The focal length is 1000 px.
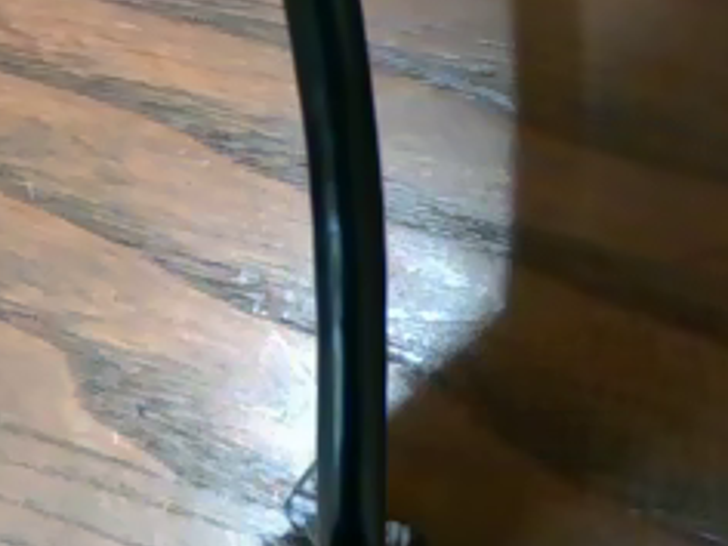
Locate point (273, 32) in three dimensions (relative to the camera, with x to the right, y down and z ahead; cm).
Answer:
(-0.8, -2.0, 8.5)

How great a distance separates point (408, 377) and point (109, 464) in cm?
3.8

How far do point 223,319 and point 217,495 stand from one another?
0.066ft

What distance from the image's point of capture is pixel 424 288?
87 millimetres

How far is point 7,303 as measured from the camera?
0.107 metres

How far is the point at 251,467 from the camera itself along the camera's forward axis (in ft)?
0.332

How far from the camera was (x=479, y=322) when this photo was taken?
86mm

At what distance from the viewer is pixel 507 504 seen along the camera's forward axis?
0.091 m

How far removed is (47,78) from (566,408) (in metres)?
0.057

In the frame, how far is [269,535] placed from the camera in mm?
103

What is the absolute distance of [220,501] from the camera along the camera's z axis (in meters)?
0.104

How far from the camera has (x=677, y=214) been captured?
0.254 feet

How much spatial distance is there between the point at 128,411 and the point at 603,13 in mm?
62

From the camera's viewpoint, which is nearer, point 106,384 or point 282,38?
point 282,38

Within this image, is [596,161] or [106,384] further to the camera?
[106,384]

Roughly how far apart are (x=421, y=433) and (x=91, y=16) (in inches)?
1.92

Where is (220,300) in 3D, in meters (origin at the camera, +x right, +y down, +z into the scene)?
(-0.014, 0.003, 0.096)

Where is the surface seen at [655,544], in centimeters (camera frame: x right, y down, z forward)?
(2.5, 2.3, 8.7)

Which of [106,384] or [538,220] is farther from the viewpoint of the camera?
[106,384]

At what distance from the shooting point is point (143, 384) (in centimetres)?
10.3

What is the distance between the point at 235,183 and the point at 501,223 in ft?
0.081
